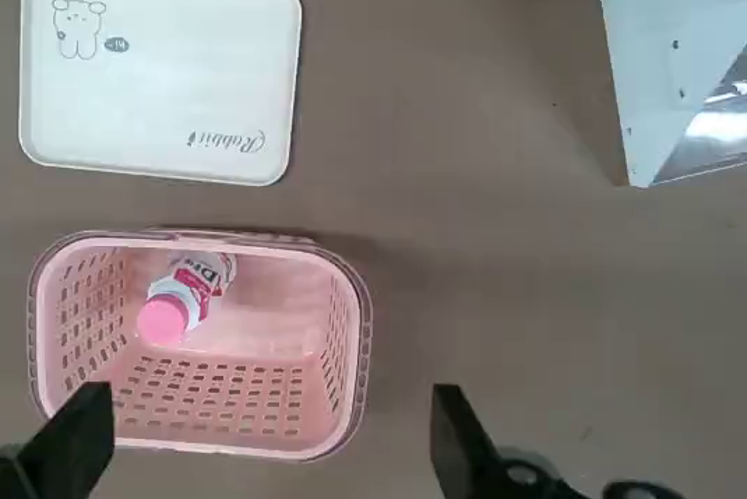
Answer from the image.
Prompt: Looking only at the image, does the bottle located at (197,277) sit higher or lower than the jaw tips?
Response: Higher

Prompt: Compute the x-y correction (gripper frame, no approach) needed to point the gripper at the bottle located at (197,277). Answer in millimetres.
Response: Left 95 mm, down 49 mm

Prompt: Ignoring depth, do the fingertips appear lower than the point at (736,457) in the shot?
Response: No

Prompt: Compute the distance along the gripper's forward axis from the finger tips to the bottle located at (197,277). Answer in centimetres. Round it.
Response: Approximately 34 cm

